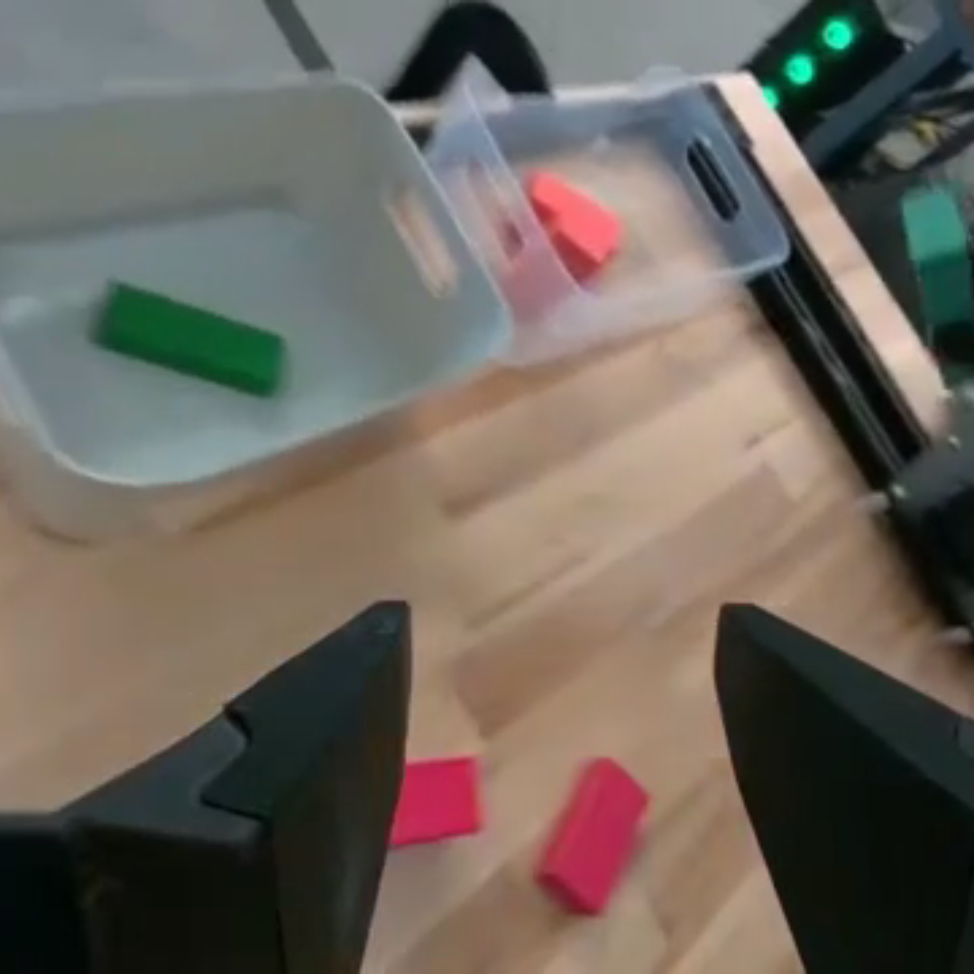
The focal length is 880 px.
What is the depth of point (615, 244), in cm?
51.4
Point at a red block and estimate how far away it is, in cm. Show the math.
Pixel: (591, 848)
Opposite edges: (564, 902), (625, 772)
Span in pixels = √((625 - 564)² + (902 - 772)²) = 144 px
Physical span ≈ 6.3 cm
Depth = focal length × physical span / span in pixels = 880 × 6.3 / 144 = 38.5 cm
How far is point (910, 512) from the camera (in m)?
0.597
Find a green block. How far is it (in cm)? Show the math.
Pixel: (177, 336)
Opposite edges: (100, 312), (281, 367)
Span in pixels = √((281 - 100)² + (367 - 312)²) = 189 px
Physical span ≈ 7.4 cm
Depth = focal length × physical span / span in pixels = 880 × 7.4 / 189 = 34.5 cm
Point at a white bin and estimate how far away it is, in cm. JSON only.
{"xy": [217, 193], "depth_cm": 39.4}
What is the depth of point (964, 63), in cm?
140.4
